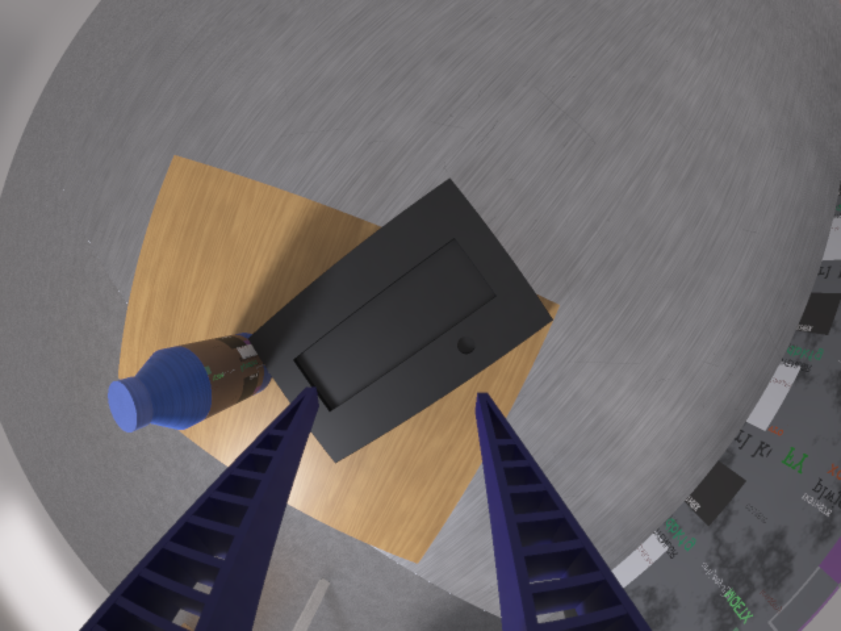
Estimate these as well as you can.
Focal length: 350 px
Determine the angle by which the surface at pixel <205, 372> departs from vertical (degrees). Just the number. 0
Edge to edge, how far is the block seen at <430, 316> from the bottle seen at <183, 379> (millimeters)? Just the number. 7
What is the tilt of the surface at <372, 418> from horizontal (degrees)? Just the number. 0
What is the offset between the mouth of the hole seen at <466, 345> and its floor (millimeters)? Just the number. 4
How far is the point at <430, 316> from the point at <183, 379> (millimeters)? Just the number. 162
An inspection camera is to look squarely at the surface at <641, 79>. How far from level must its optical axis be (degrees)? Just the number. 90
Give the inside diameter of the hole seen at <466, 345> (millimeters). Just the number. 12
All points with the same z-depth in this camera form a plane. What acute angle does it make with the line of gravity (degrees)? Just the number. 82
